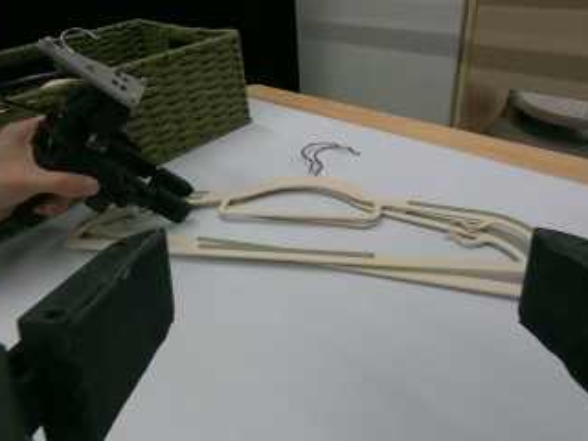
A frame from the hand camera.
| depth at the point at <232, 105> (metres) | 0.54 |
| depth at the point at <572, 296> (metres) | 0.08 |
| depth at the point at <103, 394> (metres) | 0.07 |
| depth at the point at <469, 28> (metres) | 1.32 |
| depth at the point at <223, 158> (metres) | 0.49 |
